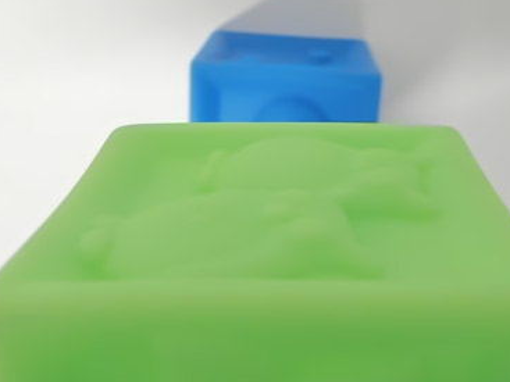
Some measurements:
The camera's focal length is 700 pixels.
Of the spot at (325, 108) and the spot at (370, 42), the spot at (370, 42) is lower.
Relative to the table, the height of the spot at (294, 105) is 5.1 cm.
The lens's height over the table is 23.8 cm.
